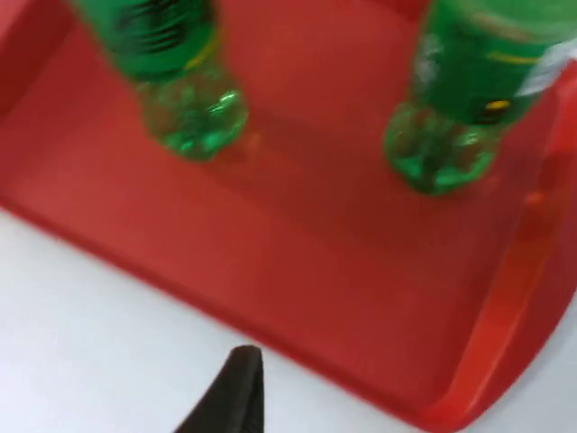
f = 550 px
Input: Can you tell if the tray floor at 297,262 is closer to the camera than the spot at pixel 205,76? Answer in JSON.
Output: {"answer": false}
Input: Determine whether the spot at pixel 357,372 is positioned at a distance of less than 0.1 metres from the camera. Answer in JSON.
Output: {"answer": false}
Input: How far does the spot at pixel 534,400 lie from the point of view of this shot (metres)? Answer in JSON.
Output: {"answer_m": 0.305}
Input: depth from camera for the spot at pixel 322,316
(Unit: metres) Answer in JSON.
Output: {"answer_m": 0.315}
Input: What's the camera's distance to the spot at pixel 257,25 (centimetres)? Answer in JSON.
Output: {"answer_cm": 37.3}
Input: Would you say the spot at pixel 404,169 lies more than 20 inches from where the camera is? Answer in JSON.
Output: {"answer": false}
